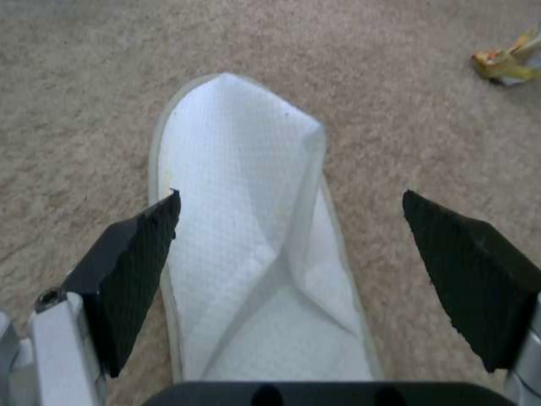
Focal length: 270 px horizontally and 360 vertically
[request] I need to know which of the surface at <520, 119> and the surface at <403, 341> is farther from the camera. Reply in plain English.
[reply] Of the surface at <520, 119> and the surface at <403, 341>, the one farther from the camera is the surface at <520, 119>.
[request] Could you check which is nearer to the camera, the surface at <107, 320> or the surface at <150, 192>? Reply in plain English.
[reply] Of the surface at <107, 320> and the surface at <150, 192>, nearest the camera position is the surface at <107, 320>.
[request] If you measured from the camera, how much farther would the surface at <377, 132> be than the surface at <374, 363>, in centimetres? Reply in plain English.
[reply] Seen from the camera, the surface at <377, 132> lies further off than the surface at <374, 363> by about 8.8 centimeters.
[request] depth from camera for the surface at <501, 148>
Answer in centimetres. Reply in plain English.
[reply] The range from the camera to the surface at <501, 148> is 22.1 centimeters.
[request] Estimate the true distance between the surface at <374, 363> and the surface at <501, 148>. Answer in centimetres. Reply in plain English.
[reply] As the crow flies, the surface at <374, 363> to the surface at <501, 148> is 19.0 centimeters.
